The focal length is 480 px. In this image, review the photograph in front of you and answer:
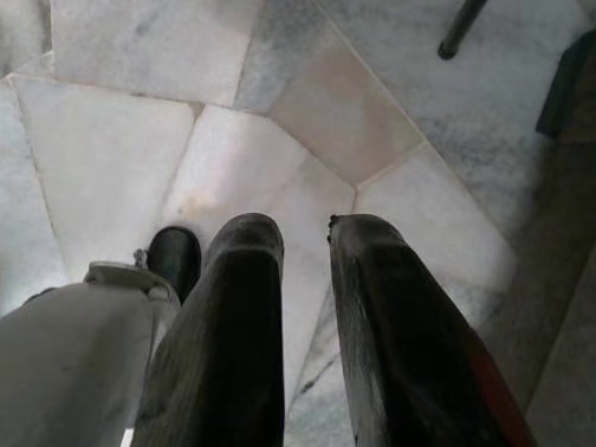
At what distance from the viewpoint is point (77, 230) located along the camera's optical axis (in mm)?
622

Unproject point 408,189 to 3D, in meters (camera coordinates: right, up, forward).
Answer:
(0.155, 0.048, 0.672)

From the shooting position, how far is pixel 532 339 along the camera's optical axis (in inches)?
21.19

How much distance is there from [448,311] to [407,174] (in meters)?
0.622

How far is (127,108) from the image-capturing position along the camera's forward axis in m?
0.614

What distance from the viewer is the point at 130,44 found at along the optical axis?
1.986 feet

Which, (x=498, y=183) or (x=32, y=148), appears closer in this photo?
(x=32, y=148)

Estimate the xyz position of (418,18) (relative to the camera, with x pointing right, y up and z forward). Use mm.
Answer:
(166, 286, 646)

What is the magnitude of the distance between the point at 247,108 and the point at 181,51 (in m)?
0.115

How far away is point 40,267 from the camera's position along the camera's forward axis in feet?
2.039

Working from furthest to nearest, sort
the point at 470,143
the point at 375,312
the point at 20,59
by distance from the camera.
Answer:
1. the point at 470,143
2. the point at 20,59
3. the point at 375,312

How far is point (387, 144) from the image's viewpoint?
0.661 metres

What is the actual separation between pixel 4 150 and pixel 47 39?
6.14 inches

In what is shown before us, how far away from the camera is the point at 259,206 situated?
0.649 metres

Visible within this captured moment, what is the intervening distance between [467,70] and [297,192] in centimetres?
29.7

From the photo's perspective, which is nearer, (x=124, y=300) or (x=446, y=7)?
(x=124, y=300)

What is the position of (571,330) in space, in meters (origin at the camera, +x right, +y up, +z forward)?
(0.267, -0.104, 0.474)

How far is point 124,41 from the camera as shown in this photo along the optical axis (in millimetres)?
604

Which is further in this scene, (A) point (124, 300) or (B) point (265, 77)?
(B) point (265, 77)

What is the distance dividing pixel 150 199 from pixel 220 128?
134 millimetres

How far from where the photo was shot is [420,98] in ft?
2.161

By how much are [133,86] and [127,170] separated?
112 millimetres

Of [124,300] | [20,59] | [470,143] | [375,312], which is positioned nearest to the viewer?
[375,312]
